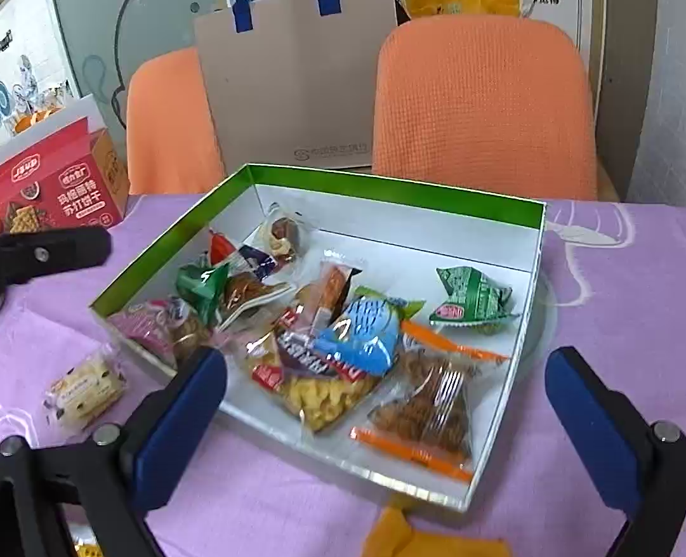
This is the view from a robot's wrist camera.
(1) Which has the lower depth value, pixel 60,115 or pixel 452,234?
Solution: pixel 452,234
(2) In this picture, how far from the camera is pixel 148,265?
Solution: 29.6 cm
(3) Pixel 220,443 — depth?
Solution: 23.6 cm
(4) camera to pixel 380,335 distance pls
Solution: 21.9 cm
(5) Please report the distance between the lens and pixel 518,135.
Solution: 53.7 cm
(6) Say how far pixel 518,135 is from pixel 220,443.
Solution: 57.3 cm
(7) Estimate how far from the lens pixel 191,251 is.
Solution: 33.5 cm
